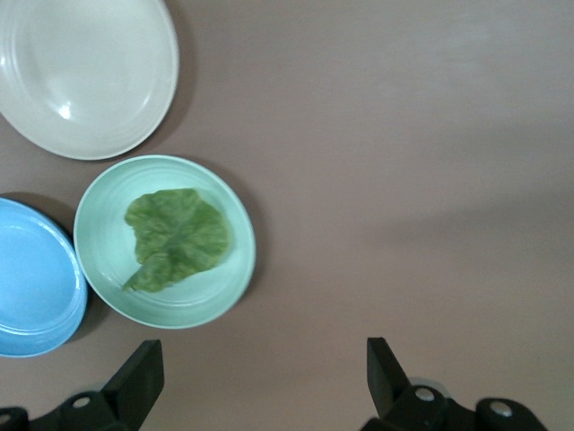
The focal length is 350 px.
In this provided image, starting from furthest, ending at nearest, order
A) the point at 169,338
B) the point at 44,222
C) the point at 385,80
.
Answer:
the point at 169,338, the point at 44,222, the point at 385,80

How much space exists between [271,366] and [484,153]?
1.130 feet

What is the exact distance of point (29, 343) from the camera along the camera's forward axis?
0.415 m

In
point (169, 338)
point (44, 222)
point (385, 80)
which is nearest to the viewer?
point (385, 80)

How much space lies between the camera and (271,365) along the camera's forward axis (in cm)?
42.7

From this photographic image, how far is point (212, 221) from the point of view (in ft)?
1.232

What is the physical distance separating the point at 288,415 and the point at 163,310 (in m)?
0.211

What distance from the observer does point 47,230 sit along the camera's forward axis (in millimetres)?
385

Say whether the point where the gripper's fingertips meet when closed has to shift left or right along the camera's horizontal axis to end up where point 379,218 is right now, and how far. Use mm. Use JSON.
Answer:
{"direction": "right", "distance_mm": 109}

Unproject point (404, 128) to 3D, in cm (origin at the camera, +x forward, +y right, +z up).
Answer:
(35.5, 11.9, 9.0)

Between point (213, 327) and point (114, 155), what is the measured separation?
0.224 m

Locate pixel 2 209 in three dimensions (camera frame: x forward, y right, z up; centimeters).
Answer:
(37.9, -31.7, 0.8)

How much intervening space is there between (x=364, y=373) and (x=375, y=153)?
264 millimetres

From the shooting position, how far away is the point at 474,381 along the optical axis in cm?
41.9

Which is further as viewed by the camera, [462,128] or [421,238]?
[421,238]

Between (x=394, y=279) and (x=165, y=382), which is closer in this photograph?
(x=394, y=279)

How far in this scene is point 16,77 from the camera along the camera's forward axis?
341mm

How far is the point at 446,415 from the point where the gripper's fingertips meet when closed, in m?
0.087

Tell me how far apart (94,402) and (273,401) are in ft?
1.260

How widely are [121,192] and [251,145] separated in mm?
149

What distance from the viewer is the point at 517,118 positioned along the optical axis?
1.140 ft

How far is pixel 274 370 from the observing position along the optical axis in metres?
0.429

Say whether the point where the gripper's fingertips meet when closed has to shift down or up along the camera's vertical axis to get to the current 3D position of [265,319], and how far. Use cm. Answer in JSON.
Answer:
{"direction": "down", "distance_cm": 6.2}

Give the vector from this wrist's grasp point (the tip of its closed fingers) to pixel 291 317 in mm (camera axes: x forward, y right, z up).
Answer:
(247, 14, -59)

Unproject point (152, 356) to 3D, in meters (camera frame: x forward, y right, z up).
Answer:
(0.138, -0.055, -0.056)

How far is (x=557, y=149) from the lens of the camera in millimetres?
353
